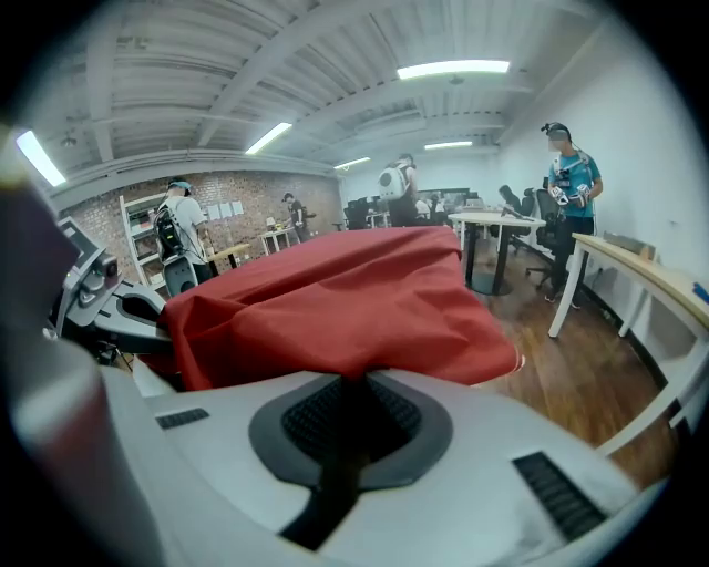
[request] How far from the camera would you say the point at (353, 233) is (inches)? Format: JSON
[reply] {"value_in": 38.6}
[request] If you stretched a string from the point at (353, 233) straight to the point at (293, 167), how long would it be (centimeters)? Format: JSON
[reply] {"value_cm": 471.1}
